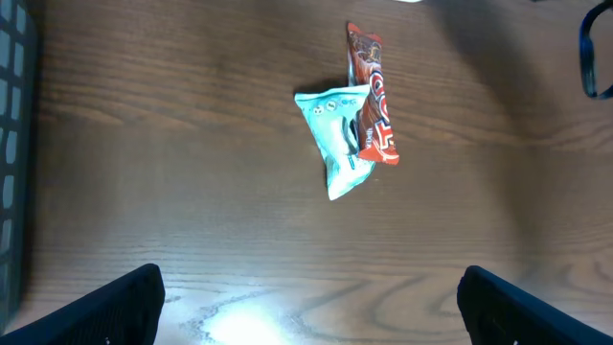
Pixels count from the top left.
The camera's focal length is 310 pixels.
The distance between the lens and the crinkled teal packet at (334, 139) is 342 millimetres.
Distance from the claw tips to the shiny red packet at (376, 105) is estimated at 292 millimetres.
Measured against the claw, the crinkled teal packet at (334, 139) lies right.
